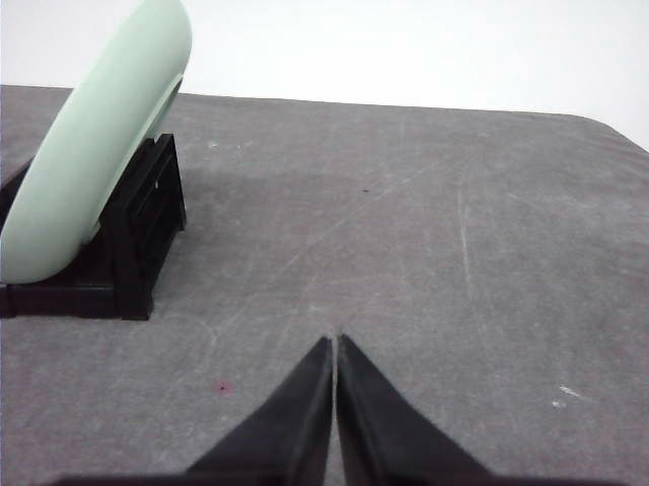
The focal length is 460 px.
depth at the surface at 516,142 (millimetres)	594
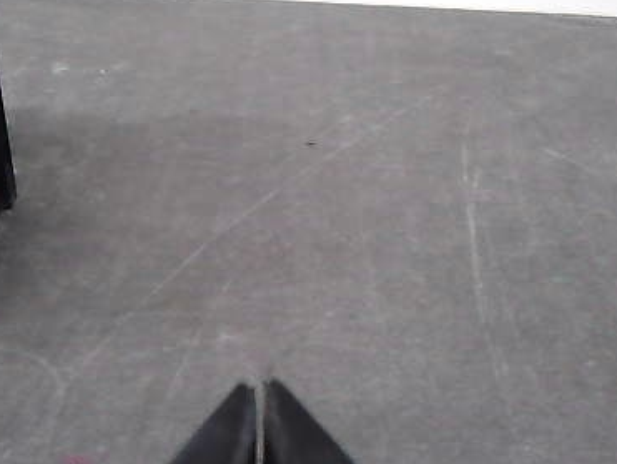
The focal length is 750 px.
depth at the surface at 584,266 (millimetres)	373
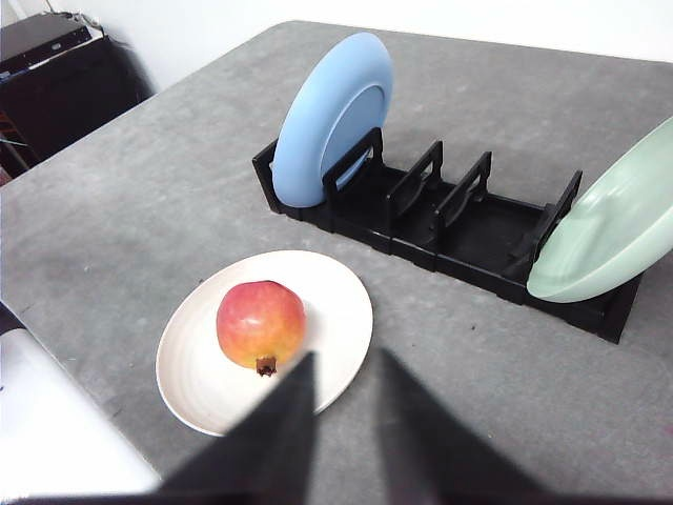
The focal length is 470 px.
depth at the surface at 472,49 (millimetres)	797
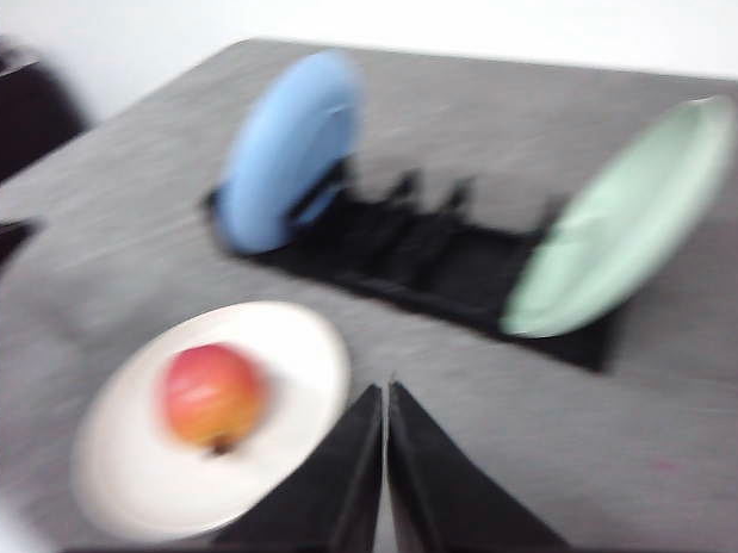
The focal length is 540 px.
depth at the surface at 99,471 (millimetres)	408
